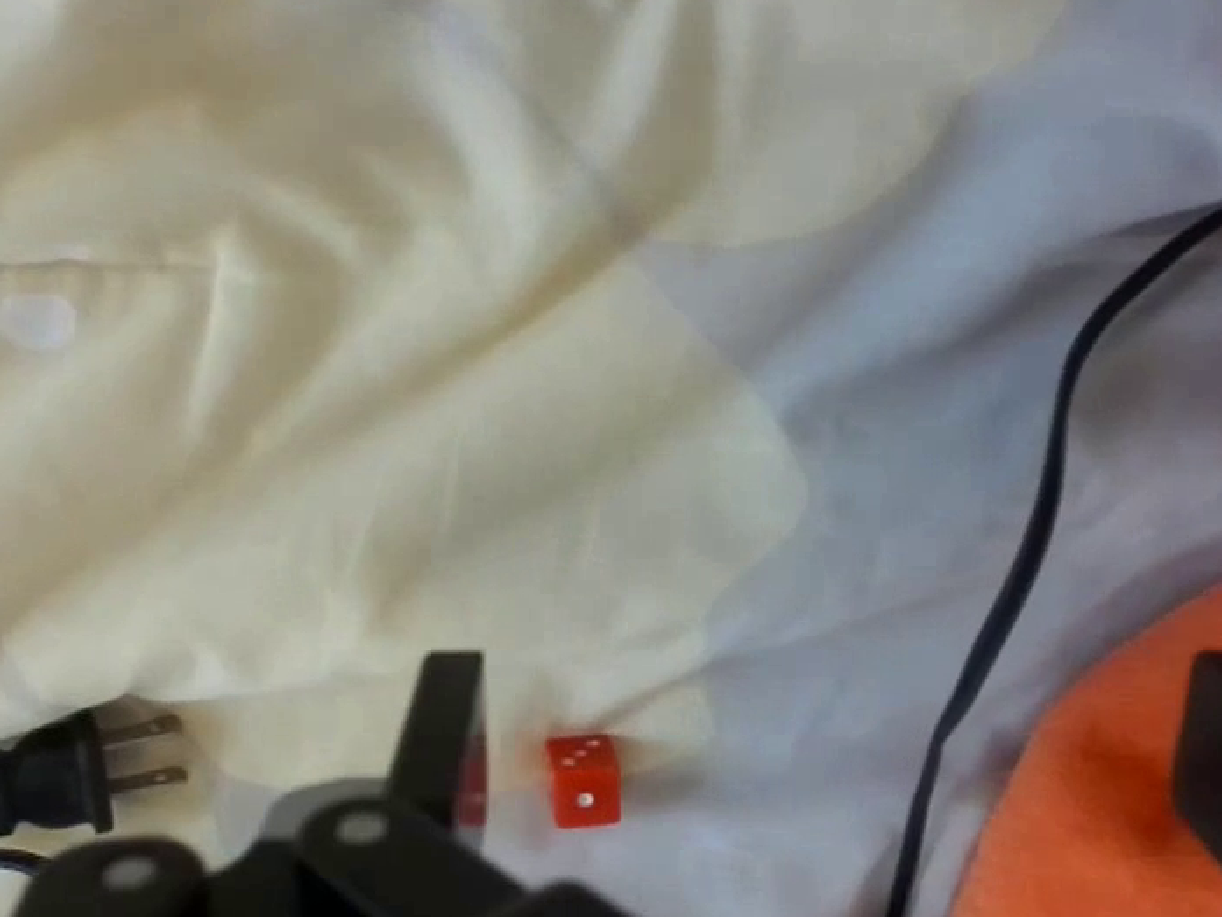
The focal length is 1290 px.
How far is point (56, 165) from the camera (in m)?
0.22
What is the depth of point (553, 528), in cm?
25.2
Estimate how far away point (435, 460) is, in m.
0.25
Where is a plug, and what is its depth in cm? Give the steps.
Position in the image: (37, 782)
Opposite edges: (49, 724), (53, 826)
Apparent span = sqrt((53 - 49)^2 + (826 - 724)^2) = 102 px
True span ≈ 2.2 cm
Depth = focal length * true span / apparent span = 1290 * 2.2 / 102 = 27.8 cm
